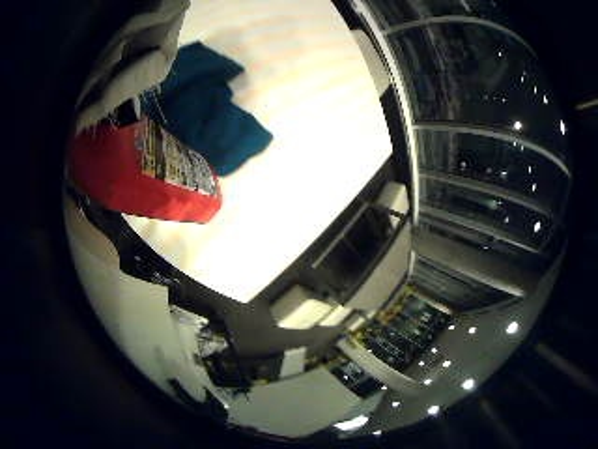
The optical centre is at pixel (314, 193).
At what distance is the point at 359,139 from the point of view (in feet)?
1.694

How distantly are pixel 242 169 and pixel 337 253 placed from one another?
1687 millimetres

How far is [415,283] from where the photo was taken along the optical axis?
426.6 centimetres

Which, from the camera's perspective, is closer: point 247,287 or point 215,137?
point 215,137

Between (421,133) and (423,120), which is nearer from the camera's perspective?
(423,120)

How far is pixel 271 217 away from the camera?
377 millimetres

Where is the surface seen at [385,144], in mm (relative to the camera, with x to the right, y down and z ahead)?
(335, -200, 635)

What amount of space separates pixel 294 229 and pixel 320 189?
0.493 feet

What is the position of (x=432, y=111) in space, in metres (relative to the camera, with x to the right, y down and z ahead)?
(2.035, -1.314, 1.839)

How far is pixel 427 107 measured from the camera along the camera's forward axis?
1870 mm

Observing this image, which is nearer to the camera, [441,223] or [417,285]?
[441,223]

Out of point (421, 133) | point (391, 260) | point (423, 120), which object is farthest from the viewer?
point (421, 133)

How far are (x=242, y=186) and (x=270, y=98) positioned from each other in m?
0.225

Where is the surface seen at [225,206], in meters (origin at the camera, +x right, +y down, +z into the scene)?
(-0.221, 0.050, 0.299)

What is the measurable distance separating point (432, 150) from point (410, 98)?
1.491 m

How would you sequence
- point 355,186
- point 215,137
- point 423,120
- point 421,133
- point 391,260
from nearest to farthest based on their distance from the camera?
point 215,137
point 355,186
point 391,260
point 423,120
point 421,133

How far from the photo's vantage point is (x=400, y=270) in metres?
1.603

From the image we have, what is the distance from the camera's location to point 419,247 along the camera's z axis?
2.495 m

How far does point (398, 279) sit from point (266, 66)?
8.971 feet

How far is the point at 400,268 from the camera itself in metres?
1.555

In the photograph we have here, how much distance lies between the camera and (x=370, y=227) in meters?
1.993

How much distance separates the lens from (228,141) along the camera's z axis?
0.719ft

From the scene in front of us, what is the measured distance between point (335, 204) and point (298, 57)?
49.4 centimetres
